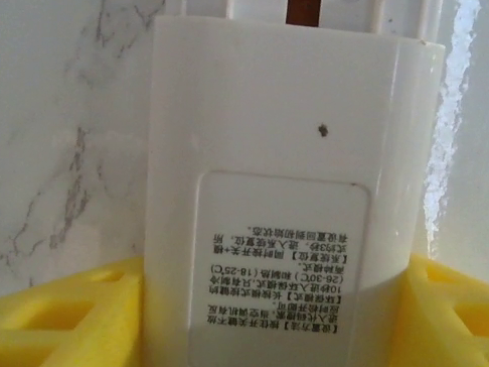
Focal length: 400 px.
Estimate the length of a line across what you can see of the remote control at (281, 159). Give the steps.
True span ≈ 4.8 cm
Edge pixels: (149, 155), (424, 165)
Span in pixels = √((424 - 149)² + (165 - 155)²) = 275 px
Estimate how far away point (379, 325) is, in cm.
7.3
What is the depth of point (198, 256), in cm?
6.9
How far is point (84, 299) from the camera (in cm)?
7.0
